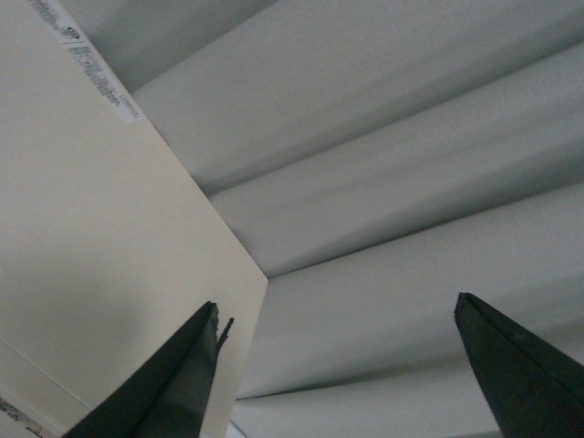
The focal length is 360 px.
Weighing pixel [307, 330] against pixel [508, 358] for camera distance, the nearer is pixel [508, 358].
The camera is separated from pixel [292, 121] by 26.5 centimetres.
Between pixel [550, 385] and pixel [404, 233], the more distant from the lens is pixel [404, 233].
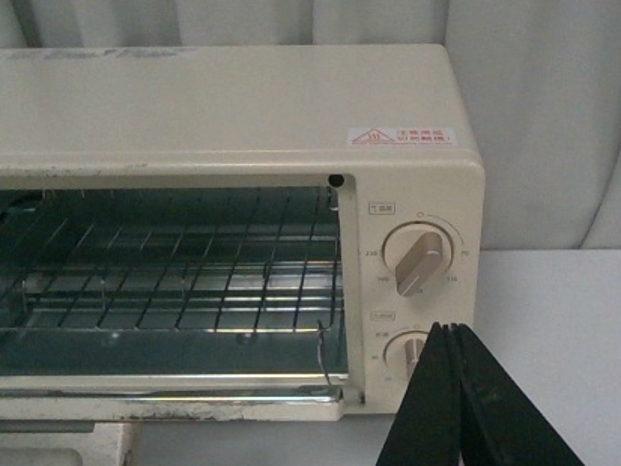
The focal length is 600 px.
Weighing pixel [549, 84] against pixel [414, 335] for camera distance, the nearer is pixel [414, 335].
The camera is separated from pixel [451, 172] by 27.8 centimetres.
Between pixel [521, 357] and pixel [412, 403], the more distant from the lens is pixel [521, 357].
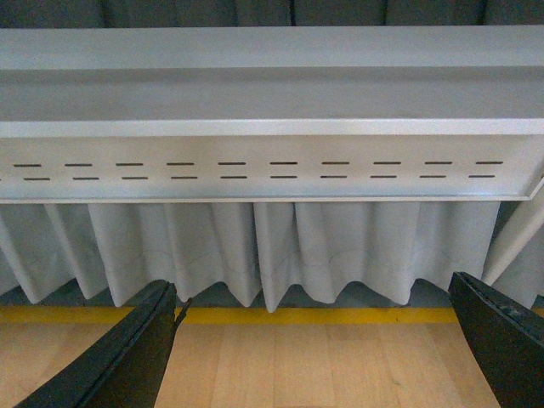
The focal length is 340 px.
Weighing pixel [97, 366] against pixel [129, 239] for camera distance, the nearer is pixel [97, 366].
The camera is separated from pixel [119, 272] by 74.0 centimetres.
Between pixel [509, 319] and pixel [95, 257], the more distant from the lens is pixel [95, 257].
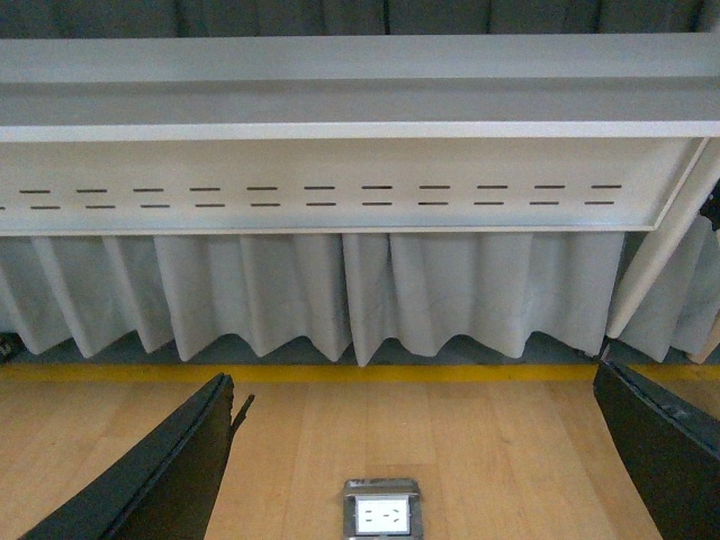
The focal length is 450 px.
Weighing pixel [224, 452] against pixel [565, 195] for camera distance, the nearer is pixel [224, 452].
The camera is separated from pixel [219, 305] by 90.5 centimetres.
Between pixel [352, 398] and pixel [129, 518], the more distant from the lens is pixel [352, 398].
